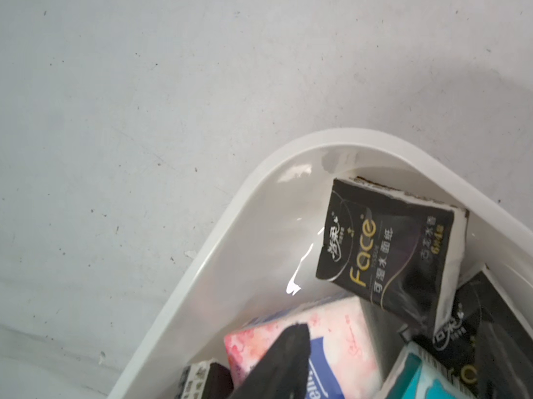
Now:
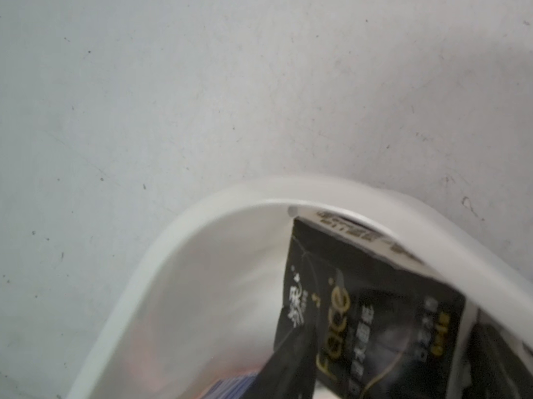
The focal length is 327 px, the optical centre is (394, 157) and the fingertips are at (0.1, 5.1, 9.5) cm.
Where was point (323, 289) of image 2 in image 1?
[356, 223]
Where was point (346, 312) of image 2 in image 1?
[373, 235]
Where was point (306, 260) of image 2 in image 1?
[343, 206]
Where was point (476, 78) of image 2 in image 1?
[454, 87]
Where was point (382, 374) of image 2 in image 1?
[399, 272]
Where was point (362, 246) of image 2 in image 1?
[384, 193]
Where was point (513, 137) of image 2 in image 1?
[481, 128]
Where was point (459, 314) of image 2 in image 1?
[450, 225]
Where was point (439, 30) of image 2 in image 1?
[429, 54]
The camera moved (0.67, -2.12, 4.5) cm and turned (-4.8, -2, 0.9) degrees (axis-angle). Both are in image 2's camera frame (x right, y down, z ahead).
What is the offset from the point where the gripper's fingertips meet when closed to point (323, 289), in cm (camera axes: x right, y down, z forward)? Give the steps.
Same point in image 1: (356, 223)
Lens distortion: small
Corrected for the turn = (356, 223) rotated by (4.8, 2, -0.9) degrees = (369, 195)
Parallax in y = 195 - 289 = -94 px
Pixels from centre = 195 - 157 = 38 px
Depth = (focal length * move down - pixels from centre * move ahead) / parallax = (327 * (-2.12) - 38 * 4.5) / (-94) = (-693.24 - 171) / (-94) = -864.24 / (-94) = 9.2 cm
Right of the camera ~ -2.0 cm
Down from the camera ~ 3.5 cm
Offset = (right, down, depth) - fingertips = (-2.0, 3.5, 9.2) - (0.1, 5.1, 9.5) = (-2.1, -1.6, -0.3) cm
Between the fingers? maybe
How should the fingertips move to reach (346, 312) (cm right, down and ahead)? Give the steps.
Same point in image 1: (373, 235)
Lens distortion: small
Corrected for the turn = (373, 235) rotated by (4.8, 2, -0.9) degrees = (386, 207)
Parallax in y = 207 - 312 = -105 px
Pixels from centre = 207 - 157 = 50 px
Depth = (focal length * move down - pixels from centre * move ahead) / parallax = (327 * (-2.12) - 50 * 4.5) / (-105) = (-693.24 - 225) / (-105) = -918.24 / (-105) = 8.7 cm
Right of the camera ~ -1.3 cm
Down from the camera ~ 3.9 cm
Offset = (right, down, depth) - fingertips = (-1.3, 3.9, 8.7) - (0.1, 5.1, 9.5) = (-1.4, -1.2, -0.8) cm
Between the fingers? maybe
